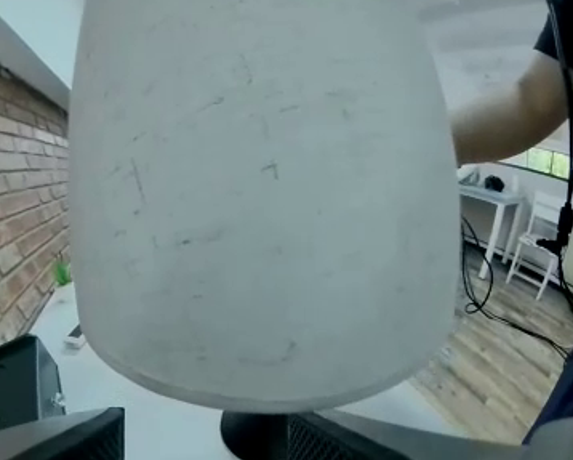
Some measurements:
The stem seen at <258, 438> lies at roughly 7.3 inches from the camera.
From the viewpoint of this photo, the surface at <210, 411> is 8.6 inches away.
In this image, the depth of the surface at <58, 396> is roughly 6.4 inches.
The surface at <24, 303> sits 12.9 inches from the camera.
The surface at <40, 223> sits 20.0 inches from the camera.
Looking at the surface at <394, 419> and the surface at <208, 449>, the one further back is the surface at <394, 419>.
